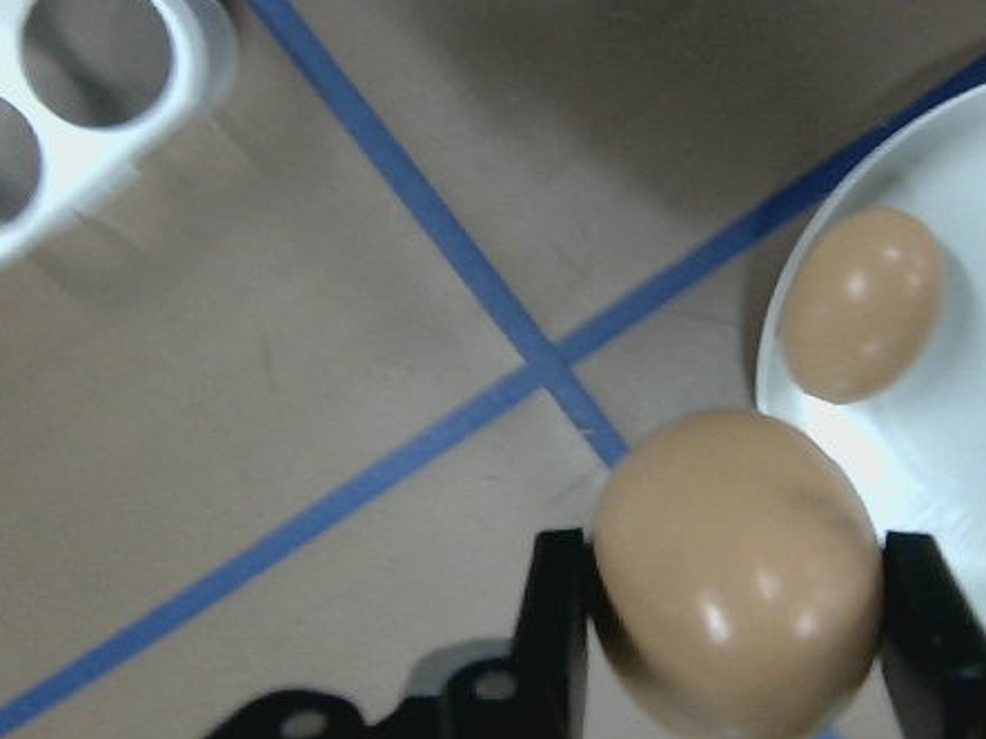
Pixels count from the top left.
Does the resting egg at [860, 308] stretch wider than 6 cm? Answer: nope
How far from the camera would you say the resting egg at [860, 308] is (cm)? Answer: 29.0 cm
